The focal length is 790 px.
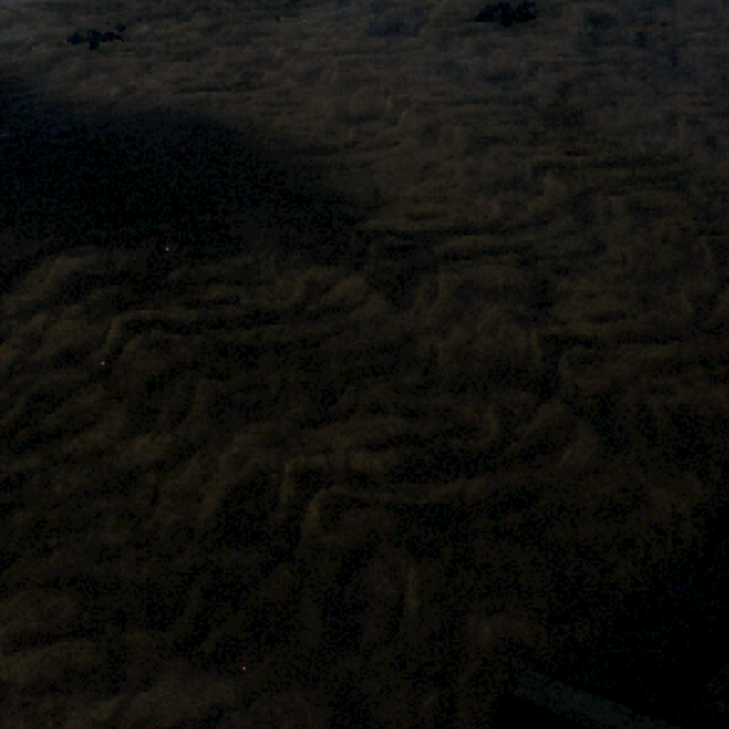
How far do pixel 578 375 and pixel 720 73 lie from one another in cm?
443

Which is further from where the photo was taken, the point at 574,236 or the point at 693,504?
the point at 574,236

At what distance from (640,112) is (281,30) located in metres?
3.29

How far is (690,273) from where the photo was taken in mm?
4261

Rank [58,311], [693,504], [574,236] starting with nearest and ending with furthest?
[693,504]
[58,311]
[574,236]

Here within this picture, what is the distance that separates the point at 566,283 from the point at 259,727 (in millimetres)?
2758

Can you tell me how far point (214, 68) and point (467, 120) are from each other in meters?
2.16

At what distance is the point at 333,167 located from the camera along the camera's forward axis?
5479 millimetres

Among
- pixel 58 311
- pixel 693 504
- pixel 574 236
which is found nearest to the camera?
pixel 693 504

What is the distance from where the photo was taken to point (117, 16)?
8.00 metres

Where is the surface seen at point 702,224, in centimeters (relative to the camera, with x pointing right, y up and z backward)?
(203, 82, -468)

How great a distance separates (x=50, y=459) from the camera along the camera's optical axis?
3365 millimetres

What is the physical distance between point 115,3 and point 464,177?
4562mm

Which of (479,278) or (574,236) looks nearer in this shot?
(479,278)

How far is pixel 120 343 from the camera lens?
13.1ft

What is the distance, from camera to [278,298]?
424cm

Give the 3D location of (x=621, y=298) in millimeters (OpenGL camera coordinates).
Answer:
(1349, 325, -4083)

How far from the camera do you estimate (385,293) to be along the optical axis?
4.24m

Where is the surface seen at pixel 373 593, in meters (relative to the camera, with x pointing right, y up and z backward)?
(0.04, -0.80, -2.68)

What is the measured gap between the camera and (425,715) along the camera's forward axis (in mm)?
2236

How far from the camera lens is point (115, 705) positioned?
2382mm

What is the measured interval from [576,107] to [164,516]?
15.1 feet
